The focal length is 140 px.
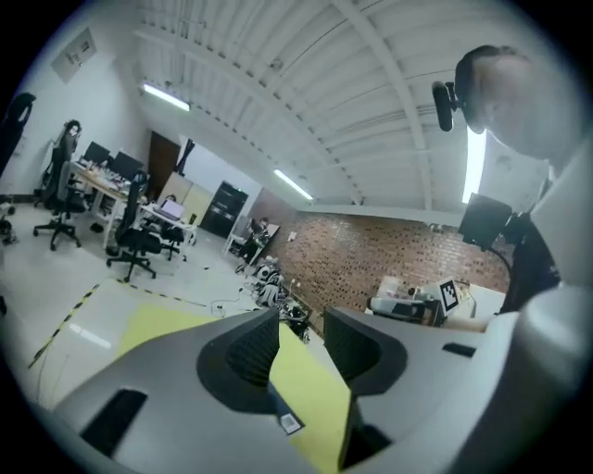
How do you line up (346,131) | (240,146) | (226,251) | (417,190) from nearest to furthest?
(346,131)
(417,190)
(240,146)
(226,251)

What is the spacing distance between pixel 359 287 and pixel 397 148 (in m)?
2.400

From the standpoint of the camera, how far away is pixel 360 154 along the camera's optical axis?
77.82 inches

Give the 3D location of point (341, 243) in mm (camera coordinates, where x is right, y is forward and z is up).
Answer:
(954, 3166, -112)

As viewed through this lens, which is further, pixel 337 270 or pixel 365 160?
pixel 337 270

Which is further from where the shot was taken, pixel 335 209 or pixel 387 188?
pixel 335 209

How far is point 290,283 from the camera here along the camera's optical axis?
378.5cm

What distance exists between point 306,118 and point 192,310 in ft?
9.783

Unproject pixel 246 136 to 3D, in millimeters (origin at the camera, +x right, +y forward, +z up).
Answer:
(-1235, 2666, 2349)

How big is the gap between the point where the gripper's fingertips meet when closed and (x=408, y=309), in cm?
20.7

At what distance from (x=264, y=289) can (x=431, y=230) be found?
3.073 meters

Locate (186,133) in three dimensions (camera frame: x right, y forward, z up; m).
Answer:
(-2.858, 2.453, 2.666)

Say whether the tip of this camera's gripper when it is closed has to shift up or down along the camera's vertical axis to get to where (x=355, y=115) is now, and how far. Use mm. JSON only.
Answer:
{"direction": "up", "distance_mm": 1644}

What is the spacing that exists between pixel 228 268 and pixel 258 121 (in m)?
3.365

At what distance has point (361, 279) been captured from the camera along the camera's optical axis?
2.511 m

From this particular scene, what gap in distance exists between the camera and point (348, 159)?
7.316 feet

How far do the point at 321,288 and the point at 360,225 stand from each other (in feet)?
5.479

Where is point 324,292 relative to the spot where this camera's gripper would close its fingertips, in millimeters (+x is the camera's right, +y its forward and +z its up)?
(535, 2854, -1119)

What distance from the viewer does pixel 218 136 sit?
270.0cm

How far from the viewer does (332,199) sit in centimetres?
389.5

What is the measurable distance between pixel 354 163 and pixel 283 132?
1409 mm

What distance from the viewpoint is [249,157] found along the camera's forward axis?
3264mm

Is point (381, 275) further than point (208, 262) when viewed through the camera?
No

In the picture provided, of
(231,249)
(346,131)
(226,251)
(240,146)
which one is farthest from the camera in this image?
(231,249)

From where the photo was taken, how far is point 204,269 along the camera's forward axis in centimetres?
245.5

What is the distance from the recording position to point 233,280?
2.698 metres

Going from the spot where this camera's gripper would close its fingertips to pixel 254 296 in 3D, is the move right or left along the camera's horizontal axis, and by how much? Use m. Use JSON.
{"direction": "left", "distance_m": 0.875}
